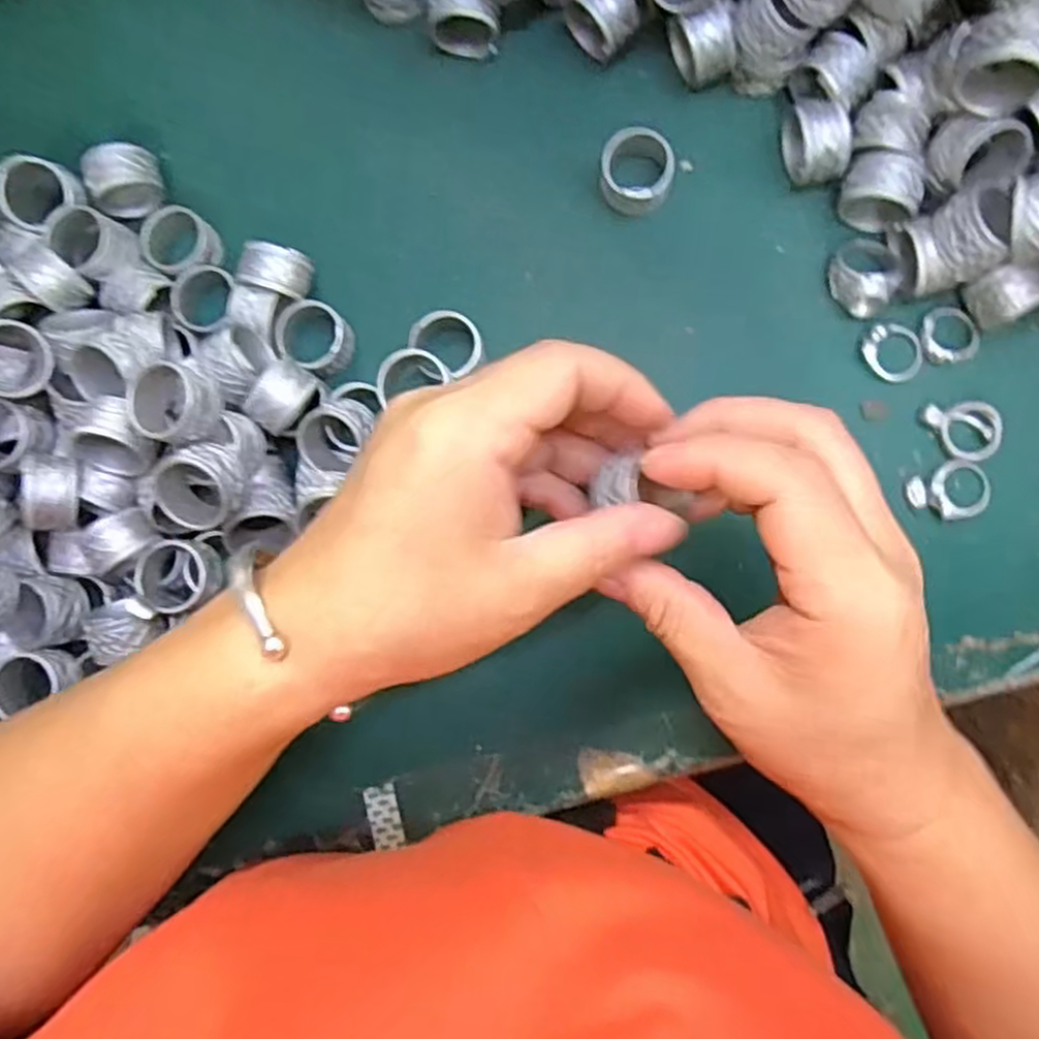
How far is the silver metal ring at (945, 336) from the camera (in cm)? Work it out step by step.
Endpoints: (919, 334), (980, 334)
Actual size ≈ 2.3 cm
Apparent size = 980 - 919 = 61 px
Focal length ≈ 770 px
Depth = focal length * actual size / apparent size = 770 * 2.3 / 61 = 29.0 cm
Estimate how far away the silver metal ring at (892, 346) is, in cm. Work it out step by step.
Endpoints: (858, 353), (923, 353)
Actual size ≈ 2.5 cm
Apparent size = 923 - 858 = 65 px
Depth = focal length * actual size / apparent size = 770 * 2.5 / 65 = 29.6 cm
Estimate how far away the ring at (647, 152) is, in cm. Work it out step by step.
Endpoints: (636, 125), (636, 216)
Actual size ≈ 3.6 cm
Apparent size = 216 - 125 = 91 px
Depth = focal length * actual size / apparent size = 770 * 3.6 / 91 = 30.5 cm
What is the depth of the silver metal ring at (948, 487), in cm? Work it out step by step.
Endpoints: (904, 491), (992, 491)
Actual size ≈ 3.4 cm
Apparent size = 992 - 904 = 88 px
Depth = focal length * actual size / apparent size = 770 * 3.4 / 88 = 29.8 cm
